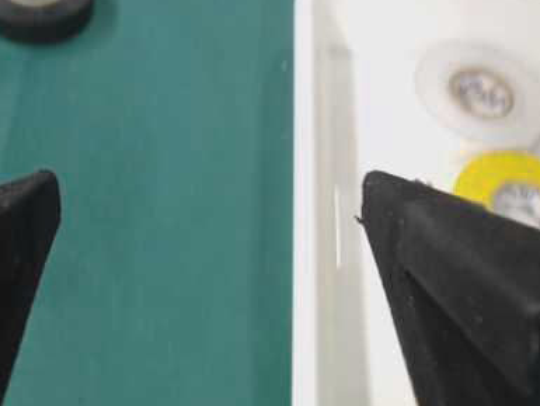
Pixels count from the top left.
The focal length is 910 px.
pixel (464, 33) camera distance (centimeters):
52.7
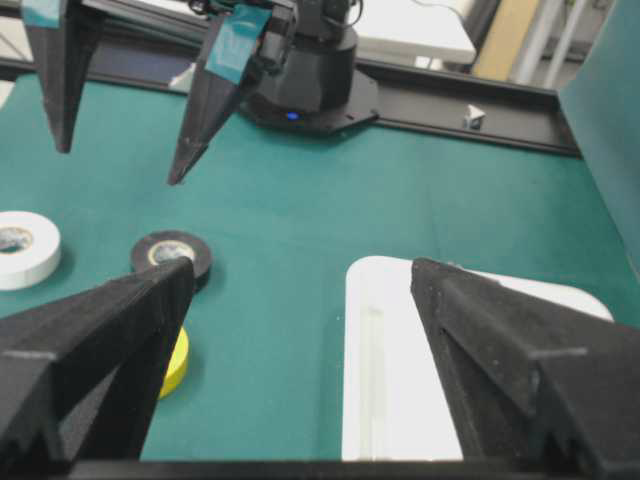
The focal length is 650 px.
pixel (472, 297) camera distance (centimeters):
11.5
